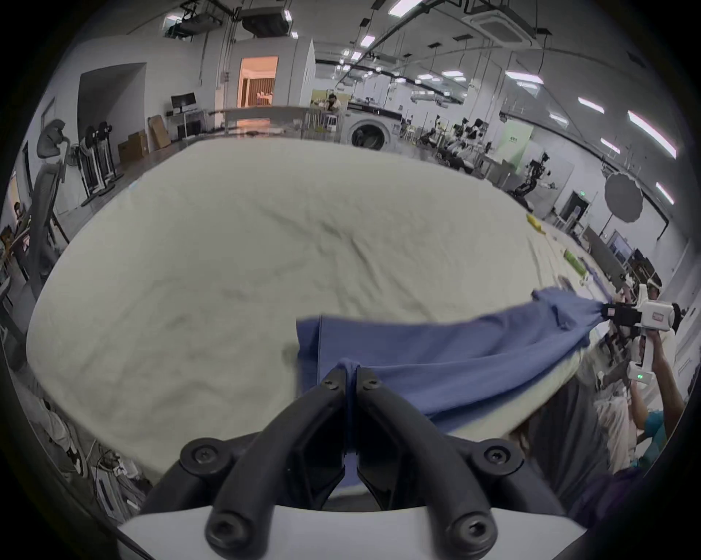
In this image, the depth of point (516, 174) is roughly 362.7 centimeters.
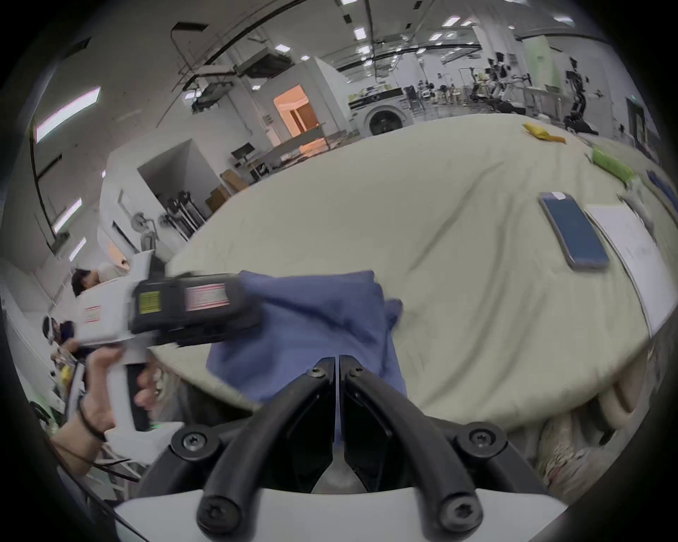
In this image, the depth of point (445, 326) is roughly 16.7 centimeters.
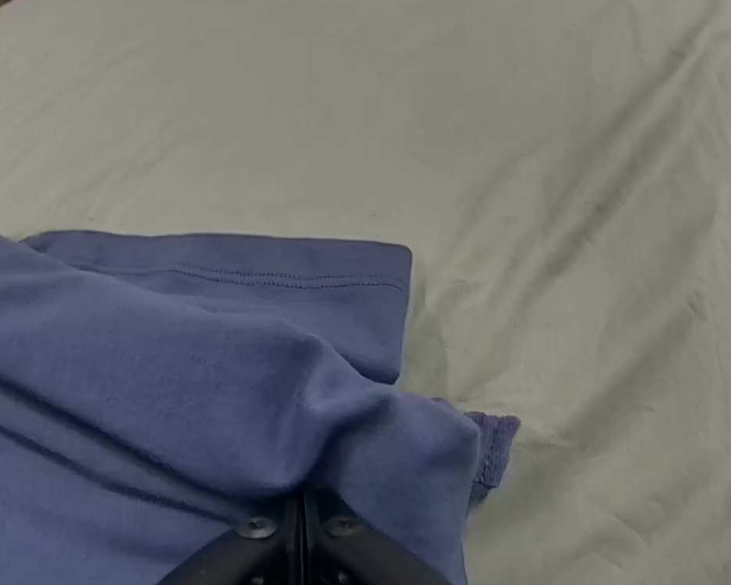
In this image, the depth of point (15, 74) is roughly 32.9 centimeters.
